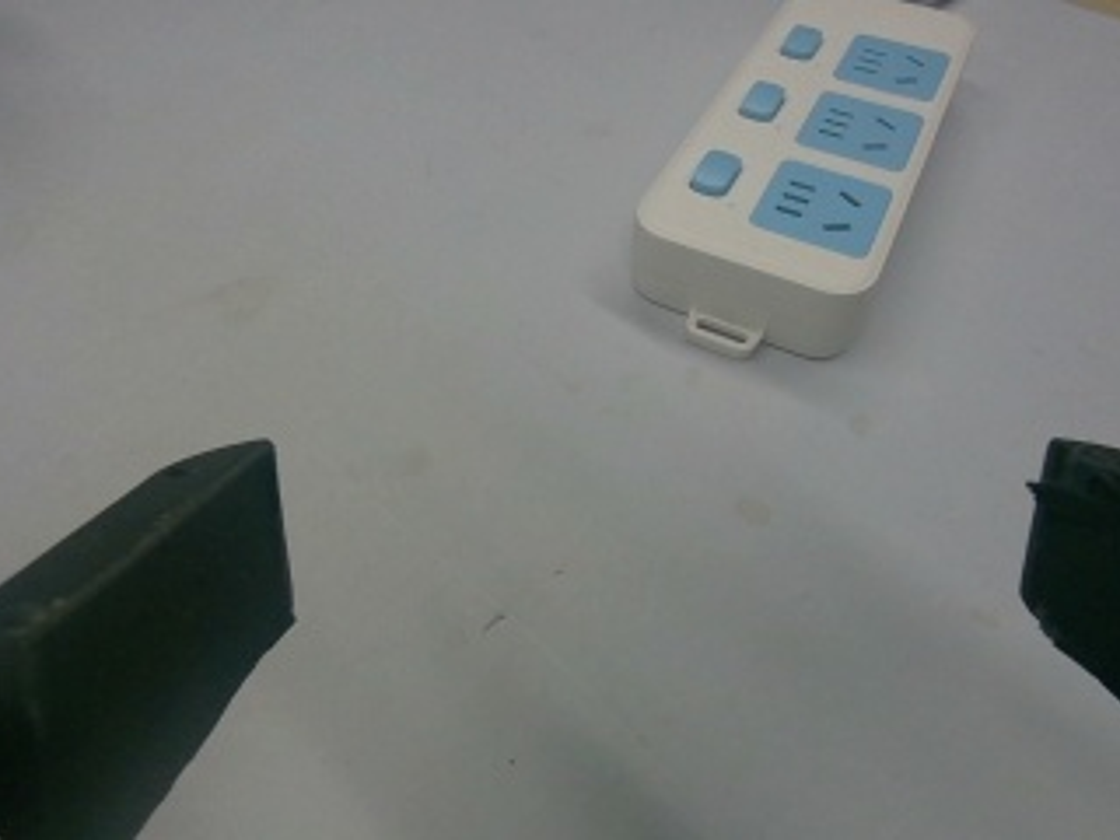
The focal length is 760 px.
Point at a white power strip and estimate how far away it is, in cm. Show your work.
Location: (782, 190)
Opposite edges: (697, 124), (903, 212)
Span in pixels = sqrt((903 - 697)**2 + (212 - 124)**2) = 224 px
True span ~ 7.0 cm
Depth = focal length * true span / span in pixels = 760 * 7.0 / 224 = 23.8 cm
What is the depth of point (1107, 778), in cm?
15.7
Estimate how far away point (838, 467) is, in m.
0.202
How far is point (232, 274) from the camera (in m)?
0.246
